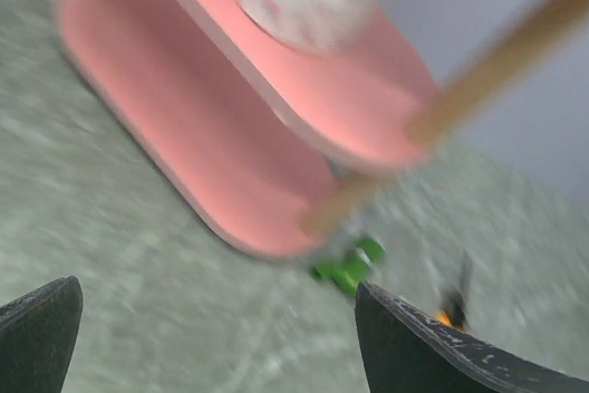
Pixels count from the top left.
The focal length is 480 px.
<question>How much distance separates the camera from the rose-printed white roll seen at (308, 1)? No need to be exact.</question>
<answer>325 mm</answer>
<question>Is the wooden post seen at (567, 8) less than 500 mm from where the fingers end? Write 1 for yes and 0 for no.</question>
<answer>1</answer>
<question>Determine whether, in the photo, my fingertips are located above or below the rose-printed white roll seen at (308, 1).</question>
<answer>below</answer>
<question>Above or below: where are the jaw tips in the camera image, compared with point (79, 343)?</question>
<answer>above</answer>
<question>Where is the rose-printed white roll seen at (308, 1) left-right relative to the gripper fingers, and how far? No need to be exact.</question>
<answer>53 mm right</answer>
